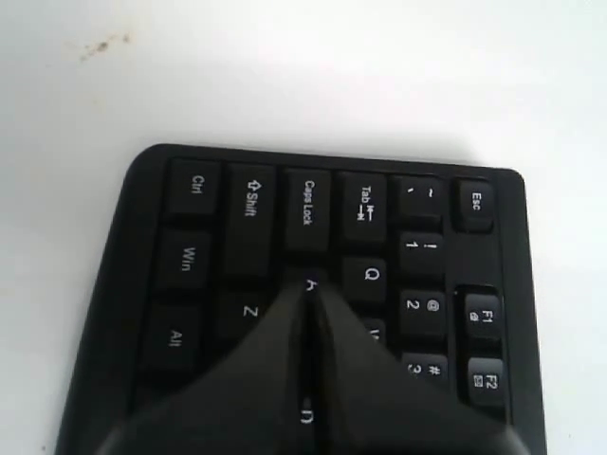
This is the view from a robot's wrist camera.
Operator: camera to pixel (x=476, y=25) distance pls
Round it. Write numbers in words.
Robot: Twenty centimetres
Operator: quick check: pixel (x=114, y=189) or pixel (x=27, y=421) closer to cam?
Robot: Pixel (x=27, y=421)
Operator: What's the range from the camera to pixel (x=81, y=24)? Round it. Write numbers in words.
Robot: Nineteen centimetres
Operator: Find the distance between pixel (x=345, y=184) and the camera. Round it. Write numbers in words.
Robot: Sixteen centimetres
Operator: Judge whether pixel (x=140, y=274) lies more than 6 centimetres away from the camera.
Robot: Yes
